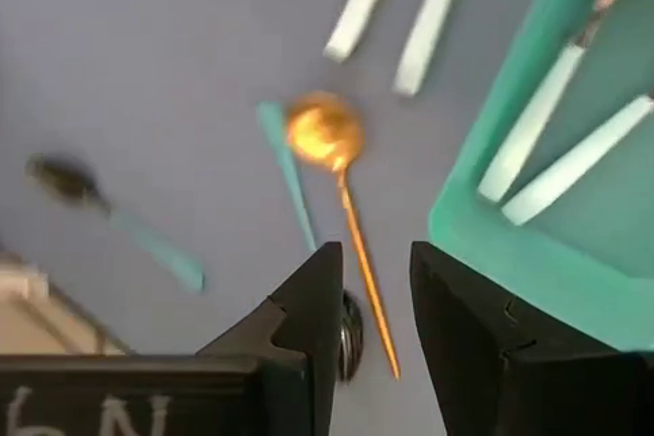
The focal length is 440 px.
(1) can u tell if the light-blue handle near (171, 257) is left or right of gripper
(A) right
(B) left
Solution: B
(2) Find the left/right offset of the gold spoon near (324, 126) relative to the tips of the gripper.
(A) 2 cm left
(B) 2 cm right
Solution: A
(3) Tell me whether the jaws would still fall short of the light-blue handle near (171, 257) once pushed 15 cm along their axis.
(A) Yes
(B) No
Solution: A
(4) sideways move needed to align with the teal bin near (642, 260)?
(A) 14 cm left
(B) 14 cm right
Solution: B
(5) how far till the fingertips are even with the teal bin near (642, 260)
(A) 44 cm
(B) 21 cm
(C) 10 cm
Solution: C
